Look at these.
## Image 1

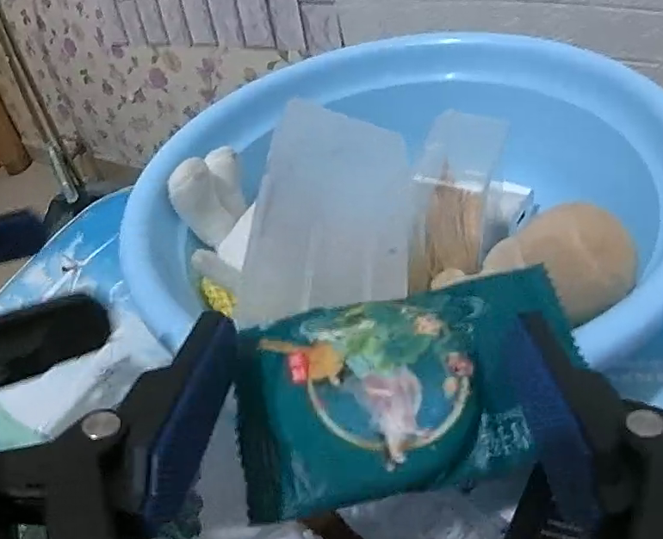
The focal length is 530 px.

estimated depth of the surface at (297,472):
10.6 cm
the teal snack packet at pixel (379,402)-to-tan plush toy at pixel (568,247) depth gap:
5.3 cm
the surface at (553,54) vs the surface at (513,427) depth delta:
14.3 cm
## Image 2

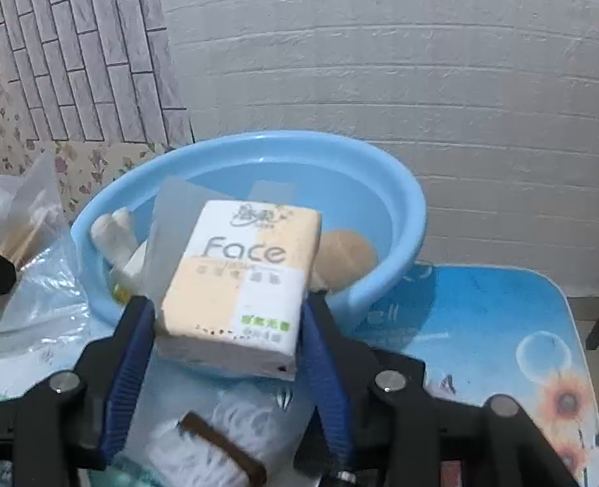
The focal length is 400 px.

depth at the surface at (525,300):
29.6 cm
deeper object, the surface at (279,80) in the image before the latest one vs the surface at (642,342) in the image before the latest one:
the surface at (279,80) in the image before the latest one
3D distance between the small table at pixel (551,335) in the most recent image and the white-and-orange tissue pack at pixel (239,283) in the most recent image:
26.5 cm
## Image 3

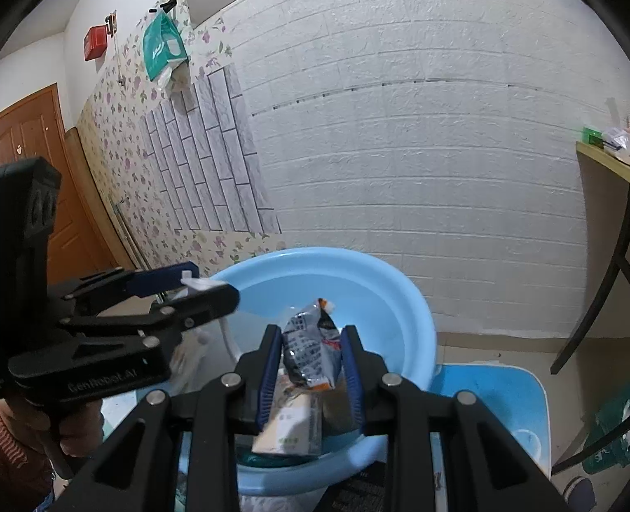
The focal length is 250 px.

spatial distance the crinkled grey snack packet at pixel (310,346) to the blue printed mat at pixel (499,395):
21.0 cm
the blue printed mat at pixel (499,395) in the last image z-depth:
16.8 cm
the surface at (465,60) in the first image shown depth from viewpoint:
29.0 cm
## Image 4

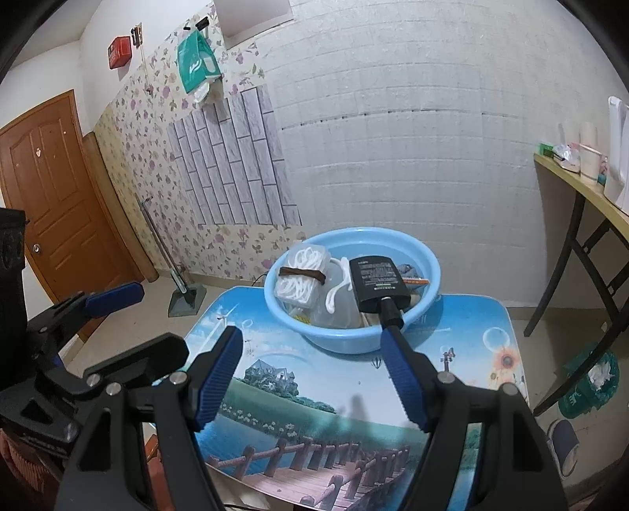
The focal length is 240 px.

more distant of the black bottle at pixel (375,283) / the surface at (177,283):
the surface at (177,283)
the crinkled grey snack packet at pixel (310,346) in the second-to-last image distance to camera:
11.6 cm
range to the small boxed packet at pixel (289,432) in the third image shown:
12.2 cm
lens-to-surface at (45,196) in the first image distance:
164.6 cm
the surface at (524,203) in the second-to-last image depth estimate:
45.5 cm
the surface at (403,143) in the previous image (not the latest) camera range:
53.2 cm
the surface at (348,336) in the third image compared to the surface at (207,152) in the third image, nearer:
the surface at (348,336) in the third image
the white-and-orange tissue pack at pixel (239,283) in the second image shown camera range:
12.6 cm
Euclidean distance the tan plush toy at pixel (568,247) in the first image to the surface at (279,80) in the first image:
20.4 cm
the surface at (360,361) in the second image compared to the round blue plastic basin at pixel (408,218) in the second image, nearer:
the surface at (360,361) in the second image
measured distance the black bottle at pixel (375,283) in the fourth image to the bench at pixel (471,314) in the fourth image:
21.0 cm
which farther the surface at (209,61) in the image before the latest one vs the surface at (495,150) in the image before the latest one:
the surface at (209,61) in the image before the latest one
